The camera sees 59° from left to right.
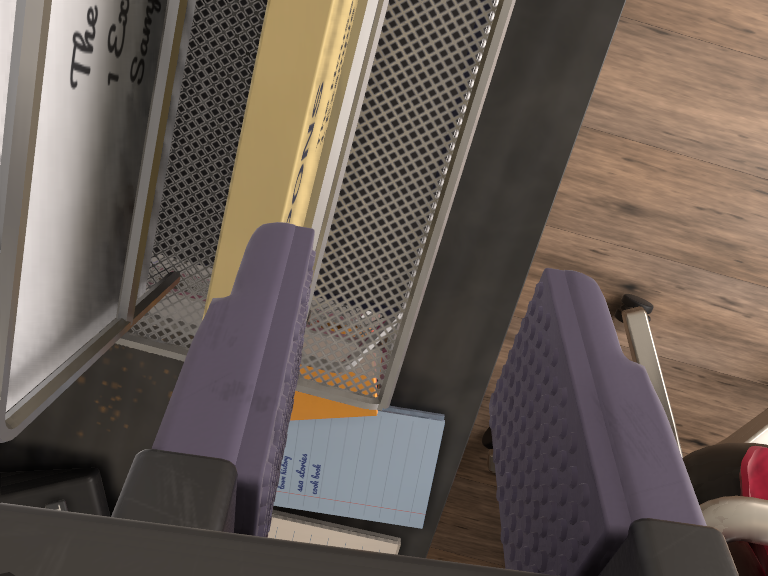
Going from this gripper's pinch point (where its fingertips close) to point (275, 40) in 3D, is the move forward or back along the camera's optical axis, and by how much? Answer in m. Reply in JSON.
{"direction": "forward", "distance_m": 0.036}

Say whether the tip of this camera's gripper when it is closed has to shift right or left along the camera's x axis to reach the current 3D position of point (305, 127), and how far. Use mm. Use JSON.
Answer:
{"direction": "left", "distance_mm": 25}

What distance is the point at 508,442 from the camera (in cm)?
12.5

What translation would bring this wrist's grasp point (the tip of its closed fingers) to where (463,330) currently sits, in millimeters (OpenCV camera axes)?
(52, 23, 356)

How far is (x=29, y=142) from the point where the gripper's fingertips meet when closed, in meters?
0.081

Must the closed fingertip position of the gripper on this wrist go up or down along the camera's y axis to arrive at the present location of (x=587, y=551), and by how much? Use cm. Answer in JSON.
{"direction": "down", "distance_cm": 2.6}

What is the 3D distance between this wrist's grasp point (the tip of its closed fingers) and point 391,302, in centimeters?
18.4

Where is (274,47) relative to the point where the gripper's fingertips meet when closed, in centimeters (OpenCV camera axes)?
(-3.2, -6.6, 3.7)

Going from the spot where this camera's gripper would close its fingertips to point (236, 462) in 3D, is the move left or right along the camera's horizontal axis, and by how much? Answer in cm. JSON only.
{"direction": "left", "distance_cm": 2.2}

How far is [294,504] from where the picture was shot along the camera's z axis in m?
0.527

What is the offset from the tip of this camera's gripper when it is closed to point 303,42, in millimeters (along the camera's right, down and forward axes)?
(-25, -67, 36)

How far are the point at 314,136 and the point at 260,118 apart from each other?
2.9 centimetres

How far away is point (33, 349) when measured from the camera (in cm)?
18.8

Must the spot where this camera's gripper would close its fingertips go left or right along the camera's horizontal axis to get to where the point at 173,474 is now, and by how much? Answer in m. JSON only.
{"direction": "left", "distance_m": 0.028}

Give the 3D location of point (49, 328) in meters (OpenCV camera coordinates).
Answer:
(-0.096, 0.012, 0.195)

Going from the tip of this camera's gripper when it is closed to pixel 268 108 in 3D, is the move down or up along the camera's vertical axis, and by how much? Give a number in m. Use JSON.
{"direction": "up", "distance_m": 0.052}

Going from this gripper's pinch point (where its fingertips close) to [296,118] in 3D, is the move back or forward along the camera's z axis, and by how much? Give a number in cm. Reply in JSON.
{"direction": "forward", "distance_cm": 4.2}

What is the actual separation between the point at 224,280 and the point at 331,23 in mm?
73

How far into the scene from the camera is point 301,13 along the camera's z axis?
0.165m
